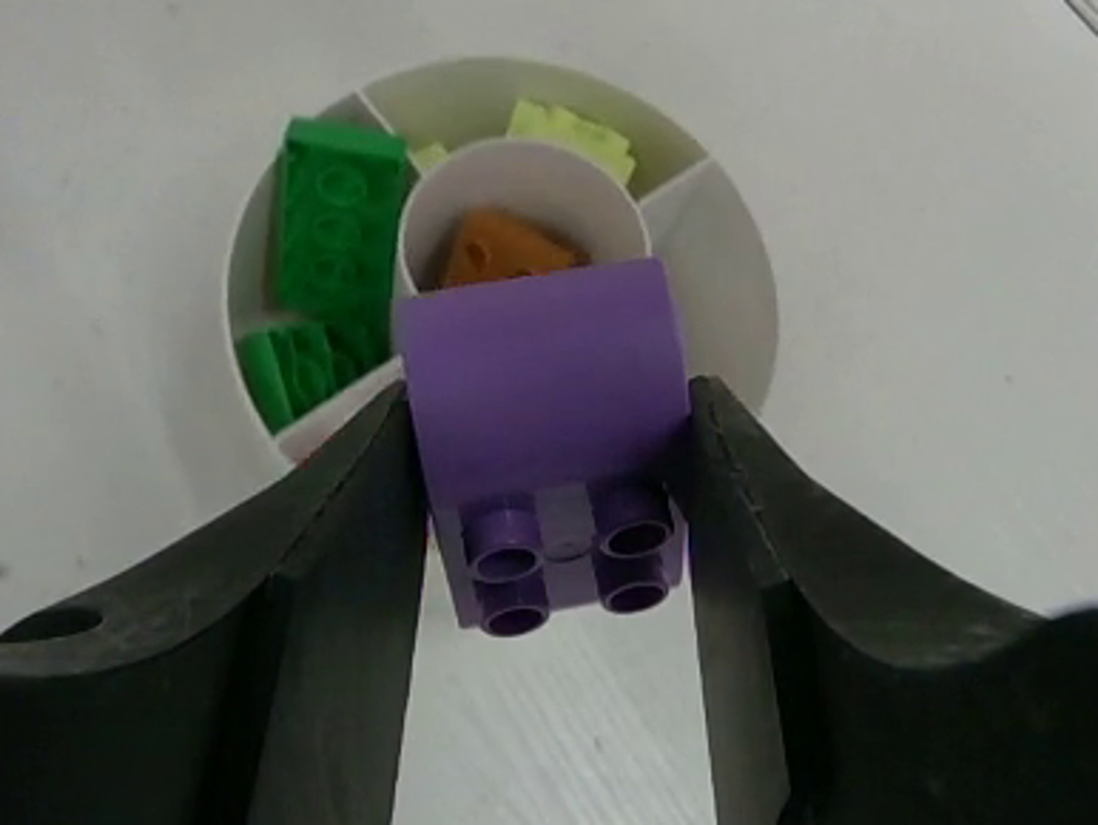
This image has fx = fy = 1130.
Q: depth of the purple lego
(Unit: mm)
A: Looks like 127 millimetres.
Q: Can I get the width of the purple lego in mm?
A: About 30 millimetres, judging by the image.
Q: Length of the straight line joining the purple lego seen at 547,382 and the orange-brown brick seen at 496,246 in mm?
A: Approximately 181 millimetres.
